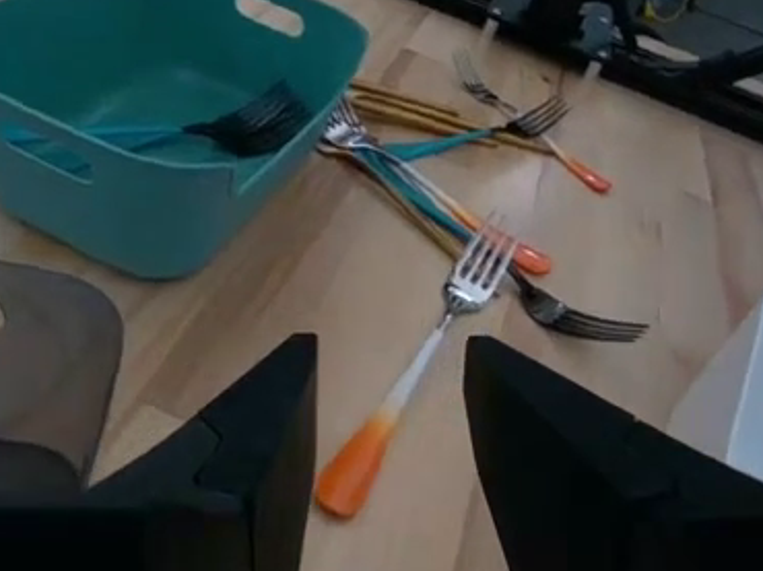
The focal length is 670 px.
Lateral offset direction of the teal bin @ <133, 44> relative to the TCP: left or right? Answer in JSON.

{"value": "left"}

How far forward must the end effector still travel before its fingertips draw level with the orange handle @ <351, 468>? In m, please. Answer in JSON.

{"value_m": 0.125}

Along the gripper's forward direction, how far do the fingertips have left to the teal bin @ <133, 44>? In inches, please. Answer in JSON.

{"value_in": 13.0}

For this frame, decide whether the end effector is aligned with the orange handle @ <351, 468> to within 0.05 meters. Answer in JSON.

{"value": false}

